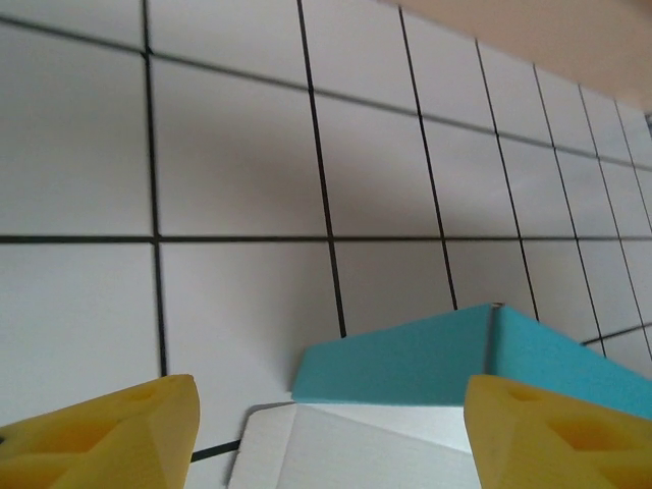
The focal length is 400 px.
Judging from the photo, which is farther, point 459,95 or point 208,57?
point 459,95

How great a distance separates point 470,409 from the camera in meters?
0.091

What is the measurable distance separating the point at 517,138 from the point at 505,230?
0.349 ft

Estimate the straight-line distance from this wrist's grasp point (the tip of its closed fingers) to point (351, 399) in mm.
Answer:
71

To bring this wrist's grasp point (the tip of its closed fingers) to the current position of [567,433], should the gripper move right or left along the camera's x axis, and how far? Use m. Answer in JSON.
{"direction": "right", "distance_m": 0.042}

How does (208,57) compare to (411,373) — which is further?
(208,57)

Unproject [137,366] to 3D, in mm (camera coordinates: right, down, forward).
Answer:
(-82, 52, 176)

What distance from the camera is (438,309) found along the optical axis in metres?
0.281

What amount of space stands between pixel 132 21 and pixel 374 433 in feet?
0.855

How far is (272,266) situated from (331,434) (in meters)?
0.097

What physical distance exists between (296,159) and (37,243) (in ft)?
0.459

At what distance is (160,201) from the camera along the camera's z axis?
0.197 m

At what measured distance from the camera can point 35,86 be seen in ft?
0.585

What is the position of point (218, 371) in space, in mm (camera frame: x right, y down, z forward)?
(-51, 60, 194)

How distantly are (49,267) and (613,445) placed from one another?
19.3 cm

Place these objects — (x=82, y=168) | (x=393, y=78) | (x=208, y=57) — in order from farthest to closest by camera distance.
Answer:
(x=393, y=78) → (x=208, y=57) → (x=82, y=168)

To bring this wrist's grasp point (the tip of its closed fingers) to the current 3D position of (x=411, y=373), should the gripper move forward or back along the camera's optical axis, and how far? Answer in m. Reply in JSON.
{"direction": "forward", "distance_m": 0.040}

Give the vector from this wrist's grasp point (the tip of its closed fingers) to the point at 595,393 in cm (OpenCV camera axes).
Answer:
(9.2, 1.6, 4.3)

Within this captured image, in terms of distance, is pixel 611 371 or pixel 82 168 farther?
pixel 82 168

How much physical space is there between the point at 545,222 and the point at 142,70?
35.8 centimetres

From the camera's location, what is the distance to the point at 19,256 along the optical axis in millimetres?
162

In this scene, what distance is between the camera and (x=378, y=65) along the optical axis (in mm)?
304

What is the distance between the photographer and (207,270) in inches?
7.93

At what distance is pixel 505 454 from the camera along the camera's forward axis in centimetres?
7.4

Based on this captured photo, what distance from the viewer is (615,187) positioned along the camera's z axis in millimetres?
487

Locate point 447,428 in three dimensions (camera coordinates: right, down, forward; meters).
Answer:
(0.081, 0.119, 0.261)

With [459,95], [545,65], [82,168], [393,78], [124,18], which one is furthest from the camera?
[545,65]
